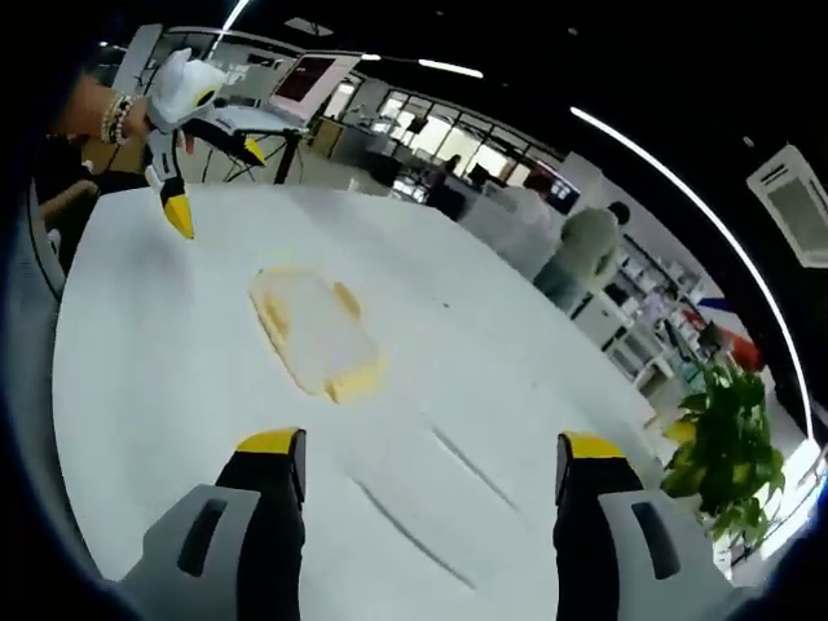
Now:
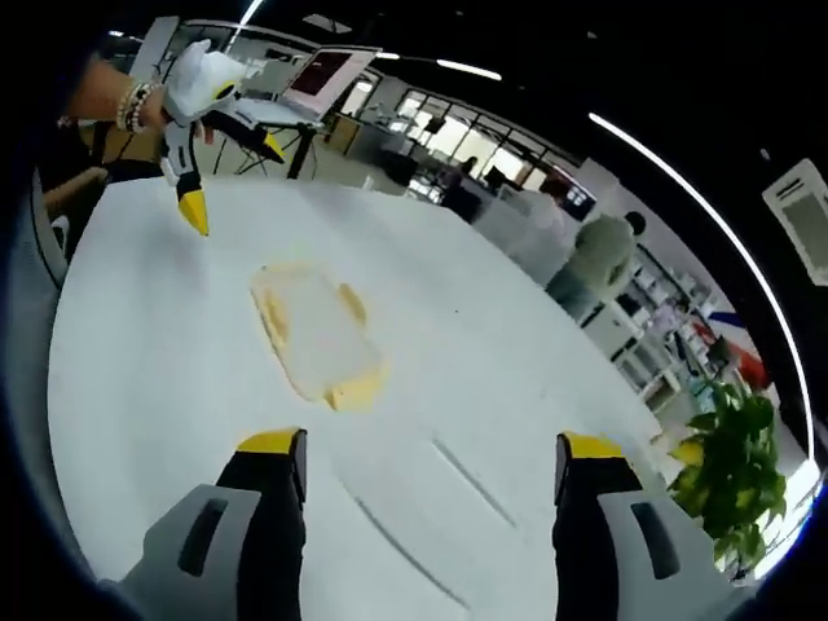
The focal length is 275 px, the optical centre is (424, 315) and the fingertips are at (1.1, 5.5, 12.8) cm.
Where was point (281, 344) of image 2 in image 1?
[281, 342]
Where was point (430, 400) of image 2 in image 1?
[427, 392]
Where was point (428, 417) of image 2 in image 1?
[427, 409]
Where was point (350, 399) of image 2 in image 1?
[350, 390]
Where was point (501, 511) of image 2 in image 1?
[502, 495]
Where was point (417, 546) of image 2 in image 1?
[421, 530]
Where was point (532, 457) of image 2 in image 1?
[531, 446]
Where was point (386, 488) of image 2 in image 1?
[388, 475]
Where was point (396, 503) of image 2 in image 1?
[399, 489]
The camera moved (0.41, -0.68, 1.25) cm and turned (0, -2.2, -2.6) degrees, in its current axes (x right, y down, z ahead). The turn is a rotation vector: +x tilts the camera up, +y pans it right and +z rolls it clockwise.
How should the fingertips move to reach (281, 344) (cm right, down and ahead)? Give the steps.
Match in image 1: (281, 342)
Lens distortion: small
Without the rotation = (281, 342) rotated by (0, 2.2, 2.6) degrees = (293, 335)
Disparity in x = 293 - 281 = 12 px
Pixels from centre = 293 - 424 = -131 px
Depth = (focal length * move right - pixels from centre * move ahead) / disparity = (275 * 0.41 - (-131) * 1.25) / 12 = (112.75 - (-163.75)) / 12 = 276.5 / 12 = 23.0 cm
Right of the camera ≈ -13.3 cm
Down from the camera ≈ 2.8 cm
From the fingertips = (right, down, depth) - fingertips = (-13.3, 2.8, 23.0) - (1.1, 5.5, 12.8) = (-14.4, -2.7, 10.2) cm
Is that point where the fingertips would close? no
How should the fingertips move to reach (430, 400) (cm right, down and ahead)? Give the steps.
Match in image 1: (427, 392)
Lens distortion: small
Without the rotation = (427, 392) rotated by (0, 2.2, 2.6) degrees = (434, 392)
Disparity in y = 392 - 400 = -8 px, too small to triangulate
Depth by eye ≈ 29.5 cm
Right of the camera ≈ 0.6 cm
Down from the camera ≈ 9.5 cm
From the fingertips = (right, down, depth) - fingertips = (0.6, 9.5, 29.5) - (1.1, 5.5, 12.8) = (-0.5, 4.0, 16.7) cm
Is that point where the fingertips would close? no
